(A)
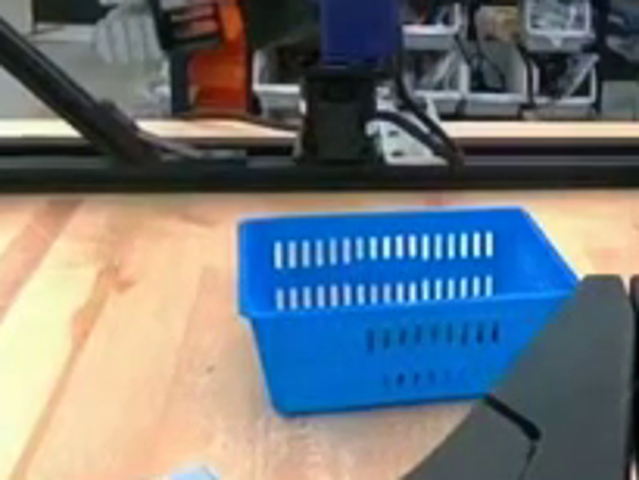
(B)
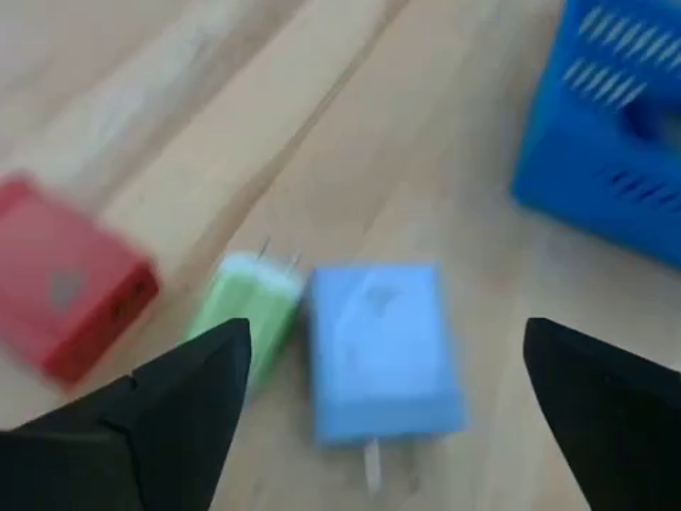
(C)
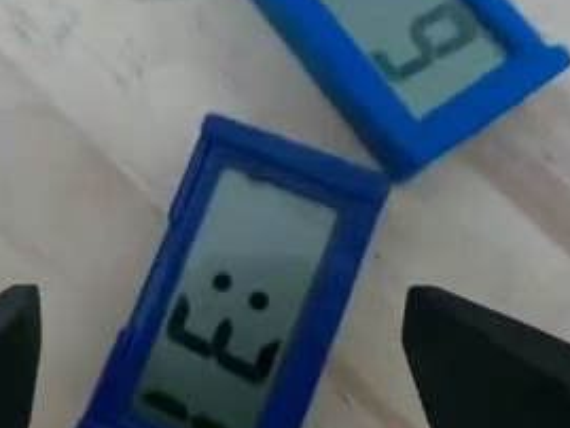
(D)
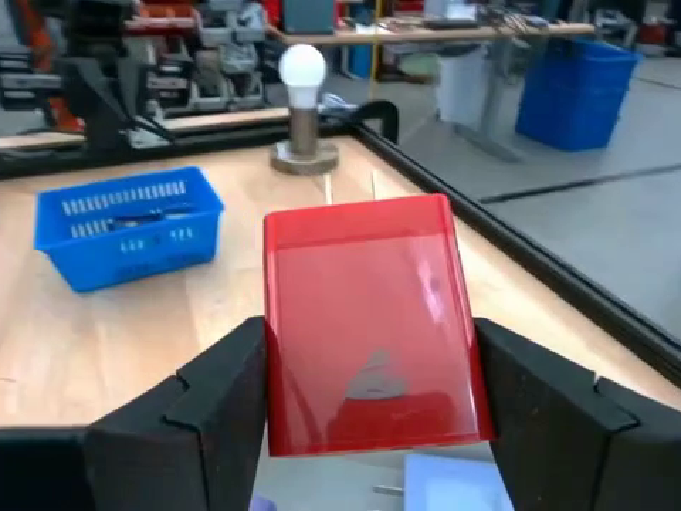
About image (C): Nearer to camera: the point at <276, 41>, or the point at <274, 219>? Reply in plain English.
The point at <274, 219> is in front.

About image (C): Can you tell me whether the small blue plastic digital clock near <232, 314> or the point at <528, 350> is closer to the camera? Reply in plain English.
It's the point at <528, 350>.

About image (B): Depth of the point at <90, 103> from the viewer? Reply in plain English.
Roughly 202 mm from the viewpoint.

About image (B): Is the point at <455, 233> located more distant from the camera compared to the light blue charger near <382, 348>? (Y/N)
Y

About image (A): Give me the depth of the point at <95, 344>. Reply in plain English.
Roughly 543 mm.

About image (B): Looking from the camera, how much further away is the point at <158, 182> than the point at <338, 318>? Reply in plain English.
Estimated 45 mm.

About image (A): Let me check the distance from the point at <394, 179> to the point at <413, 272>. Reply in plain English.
Just about 203 mm.

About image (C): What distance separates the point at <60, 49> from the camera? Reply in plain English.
Around 139 mm.

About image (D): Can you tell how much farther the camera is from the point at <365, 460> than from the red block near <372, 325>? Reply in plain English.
Roughly 167 mm.

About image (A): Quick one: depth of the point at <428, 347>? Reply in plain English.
Roughly 458 mm.

